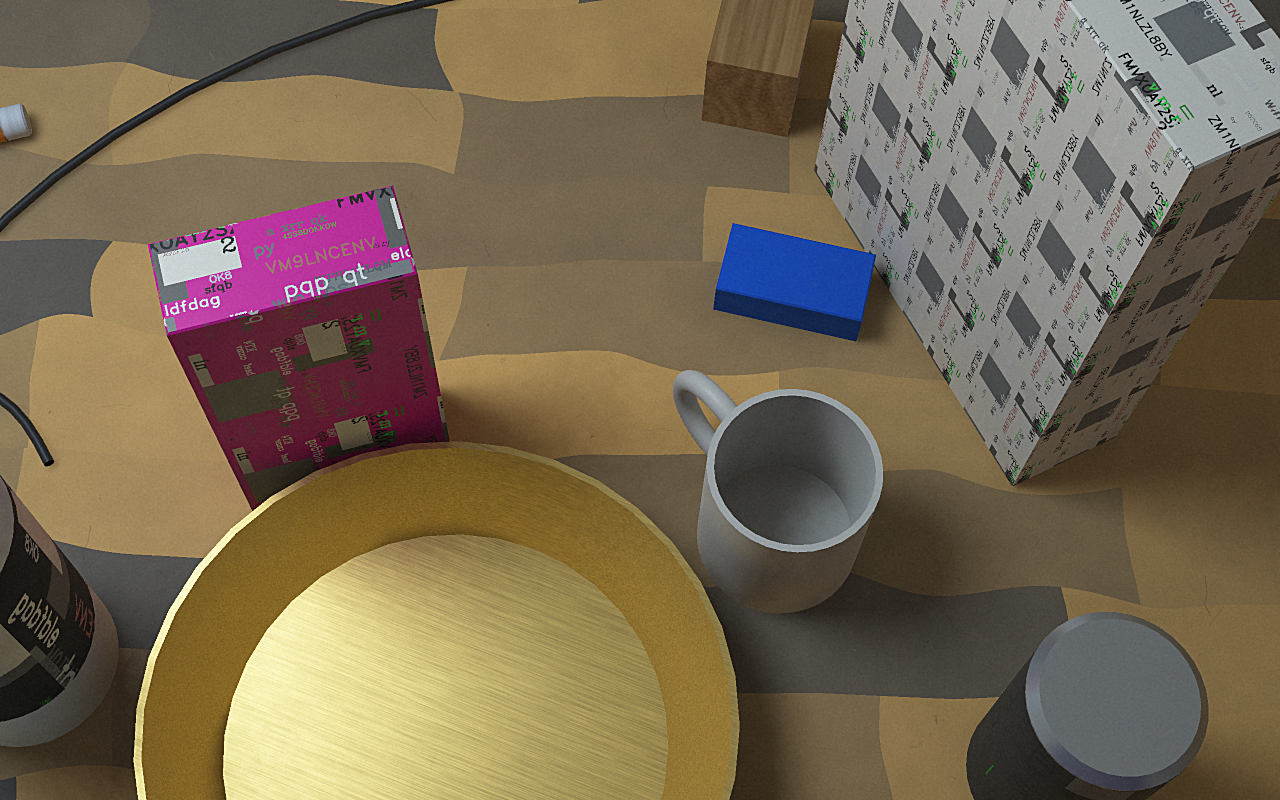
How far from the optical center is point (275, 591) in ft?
2.479

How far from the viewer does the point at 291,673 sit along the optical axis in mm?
750

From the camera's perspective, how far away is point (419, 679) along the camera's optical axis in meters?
0.750

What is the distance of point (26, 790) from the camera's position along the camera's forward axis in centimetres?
73.1

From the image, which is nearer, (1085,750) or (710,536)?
(1085,750)

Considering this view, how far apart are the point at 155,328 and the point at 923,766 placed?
401 millimetres

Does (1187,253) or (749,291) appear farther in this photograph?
(749,291)

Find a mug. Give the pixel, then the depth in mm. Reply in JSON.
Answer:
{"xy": [780, 492], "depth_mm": 790}

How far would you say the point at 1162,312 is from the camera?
674 millimetres

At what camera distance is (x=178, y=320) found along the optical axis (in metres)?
0.627

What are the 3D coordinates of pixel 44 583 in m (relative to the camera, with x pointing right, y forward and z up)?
(-0.221, 0.655, -0.068)

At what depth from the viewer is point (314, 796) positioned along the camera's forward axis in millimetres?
728

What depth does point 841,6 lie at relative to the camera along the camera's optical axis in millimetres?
909

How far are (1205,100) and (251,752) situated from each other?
45.4 cm

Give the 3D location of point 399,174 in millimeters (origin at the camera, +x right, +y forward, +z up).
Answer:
(-117, 860, 110)

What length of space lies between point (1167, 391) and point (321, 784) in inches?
16.56

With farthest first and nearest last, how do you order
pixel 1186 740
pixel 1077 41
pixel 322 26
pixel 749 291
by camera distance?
pixel 322 26
pixel 749 291
pixel 1186 740
pixel 1077 41

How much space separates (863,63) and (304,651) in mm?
348
